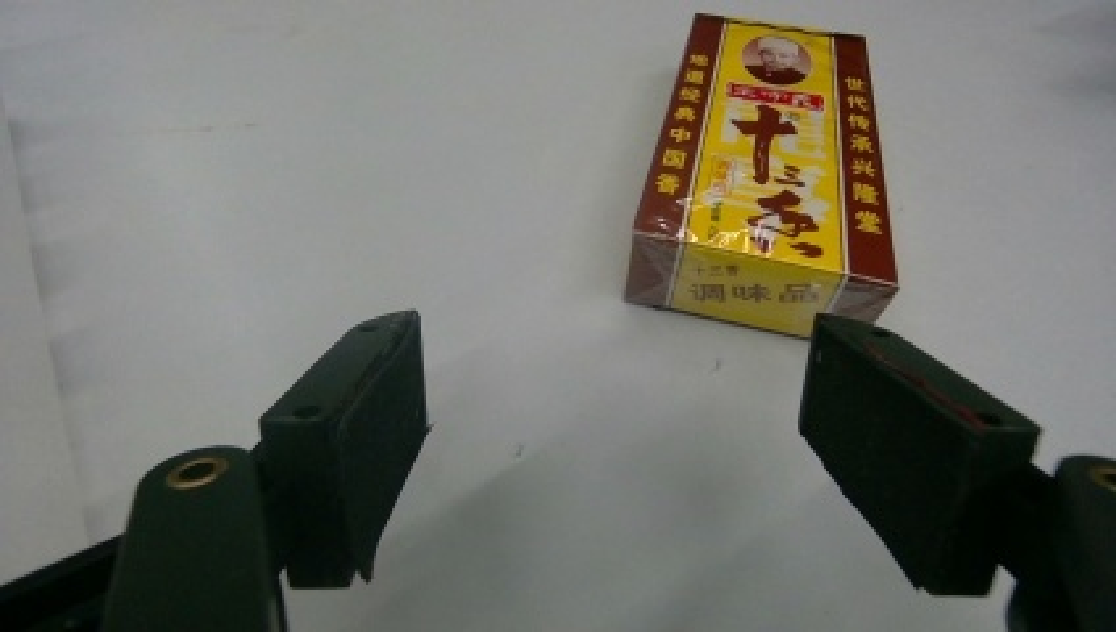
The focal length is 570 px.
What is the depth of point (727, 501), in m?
0.116
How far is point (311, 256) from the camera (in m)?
0.157
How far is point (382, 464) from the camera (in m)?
0.078
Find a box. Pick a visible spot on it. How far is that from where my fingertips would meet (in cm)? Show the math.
Where the fingertips would meet: pixel (607, 354), depth ~ 11.4 cm
Box: pixel (761, 230), depth ~ 13.1 cm
Ahead = object depth - fingertip depth = 13.1 - 11.4 = 1.7 cm
Right of the fingertips ~ 3.7 cm
Down from the fingertips ~ -2.7 cm
Straight-line distance = sqrt(ahead**2 + right**2 + down**2) = sqrt(1.7**2 + 3.7**2 + (-2.7)**2) = 4.9 cm
